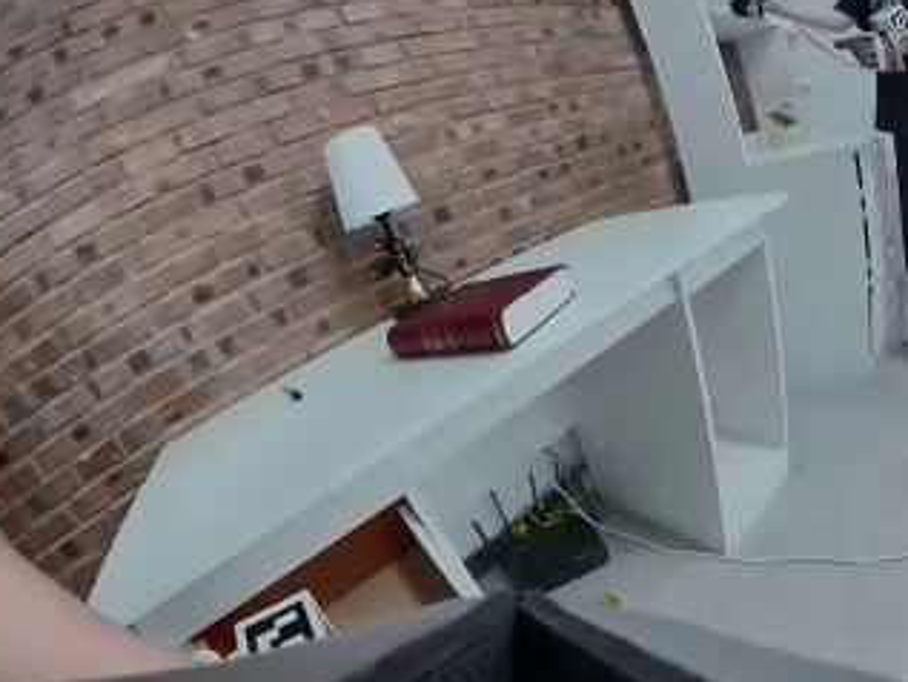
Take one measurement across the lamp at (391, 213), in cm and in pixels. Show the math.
Actual span ≈ 13.0 cm
Endpoints: (356, 231), (418, 200)
Span in the image = √((418 - 356)² + (231 - 200)²) = 69 px
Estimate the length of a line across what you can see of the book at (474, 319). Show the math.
Actual span ≈ 25.3 cm
Endpoints: (388, 339), (572, 298)
Span in the image = √((572 - 388)² + (339 - 298)²) = 189 px
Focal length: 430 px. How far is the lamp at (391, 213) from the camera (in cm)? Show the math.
Depth = focal length · actual span / span in the image = 430 · 13.0 / 69 = 81.0 cm
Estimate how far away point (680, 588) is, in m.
0.898
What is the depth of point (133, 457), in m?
0.684
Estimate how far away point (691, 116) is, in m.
1.245
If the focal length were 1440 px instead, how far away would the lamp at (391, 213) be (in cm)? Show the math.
Depth = focal length · actual span / span in the image = 1440 · 13.0 / 69 = 271.3 cm
